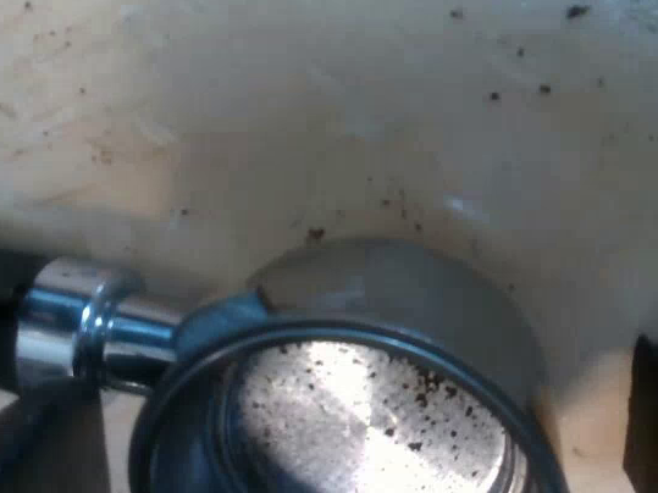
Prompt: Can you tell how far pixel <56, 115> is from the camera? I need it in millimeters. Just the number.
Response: 130

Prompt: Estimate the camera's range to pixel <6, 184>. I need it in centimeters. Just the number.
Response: 14.1

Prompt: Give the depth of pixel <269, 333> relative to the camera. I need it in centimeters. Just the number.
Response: 8.9

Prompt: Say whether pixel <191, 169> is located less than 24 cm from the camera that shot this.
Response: Yes

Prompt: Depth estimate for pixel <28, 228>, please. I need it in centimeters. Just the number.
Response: 14.4

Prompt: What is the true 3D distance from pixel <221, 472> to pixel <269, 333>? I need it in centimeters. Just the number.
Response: 3.6

